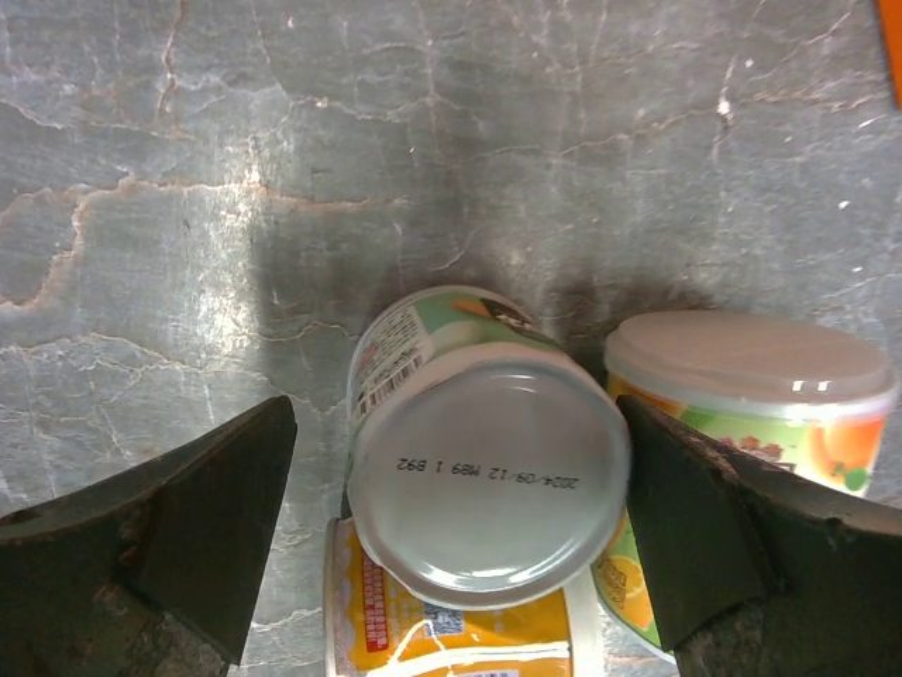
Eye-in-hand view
distance, fingertips to the can located at (489,473) (centimetres) ... 3.3
